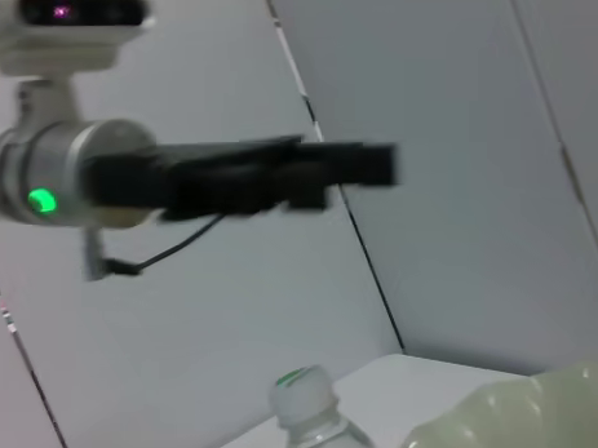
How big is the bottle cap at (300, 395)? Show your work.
Real span ≈ 3.2 cm
Opposite edges: (272, 407), (331, 382)
Apparent span = sqrt((331 - 272)^2 + (407 - 382)^2) = 64 px
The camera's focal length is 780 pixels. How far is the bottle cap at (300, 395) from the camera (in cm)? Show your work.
Distance from the camera = focal length * real span / apparent span = 780 * 3.2 / 64 = 39.0 cm
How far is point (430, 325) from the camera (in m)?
0.912
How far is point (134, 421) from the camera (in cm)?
86.7
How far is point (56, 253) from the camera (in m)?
0.842
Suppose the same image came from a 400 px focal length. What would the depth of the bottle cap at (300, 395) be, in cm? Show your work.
Distance from the camera = focal length * real span / apparent span = 400 * 3.2 / 64 = 20.0 cm
